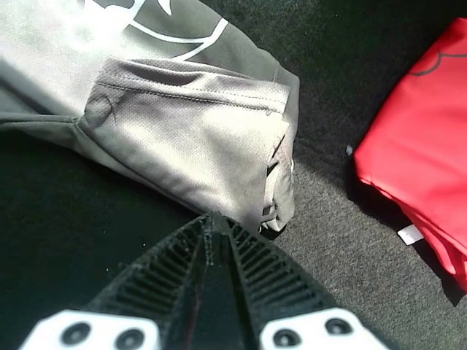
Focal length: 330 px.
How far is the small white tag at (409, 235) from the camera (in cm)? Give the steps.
Physical span ~ 1.5 cm
Opposite edges: (405, 227), (414, 243)
Span in the image = sqrt((414 - 405)**2 + (243 - 227)**2) = 18 px
Depth = focal length * physical span / span in the image = 330 * 1.5 / 18 = 27.5 cm
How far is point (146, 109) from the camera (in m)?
0.209
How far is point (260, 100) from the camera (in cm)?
21.3
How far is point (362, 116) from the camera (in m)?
0.261
